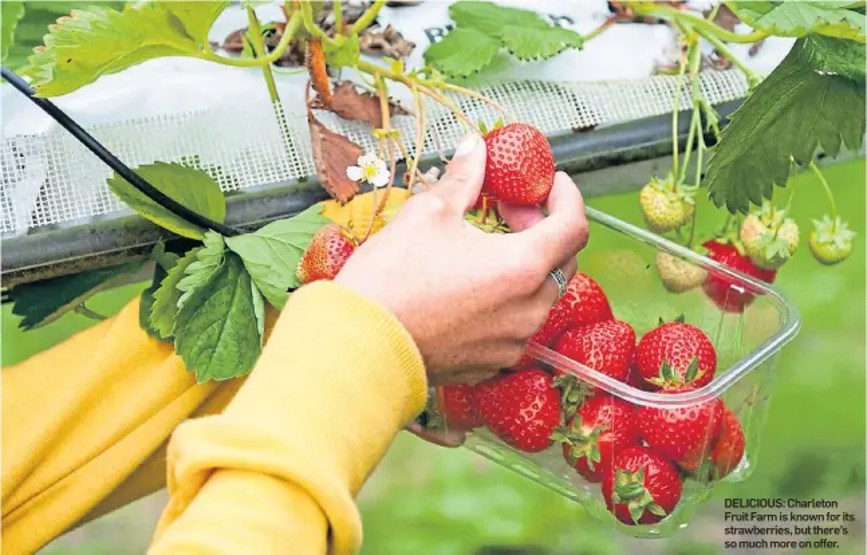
[request] Where along the depth axis is the clear plastic punnet, counting from the camera? Reply in plain English.
[reply] The z-distance from the camera to the clear plastic punnet is 616 millimetres.
[request] Where along the depth axis is the plastic container, counting from the camera? Reply in plain English.
[reply] The z-distance from the camera to the plastic container is 693 millimetres.
[request] Where along the depth axis is the unripe white strawberry at <769, 237>, counting from the camera? Reply in plain English.
[reply] The z-distance from the camera to the unripe white strawberry at <769, 237> is 704 millimetres.
[request] Where along the depth axis is the point at <302, 325>, counting from the camera? Reply in plain English.
[reply] The z-distance from the camera to the point at <302, 325> is 537 millimetres.
[request] Where along the depth axis is the point at <489, 298>, counting from the camera? Reply in plain English.
[reply] The z-distance from the camera to the point at <489, 298> is 570 millimetres.
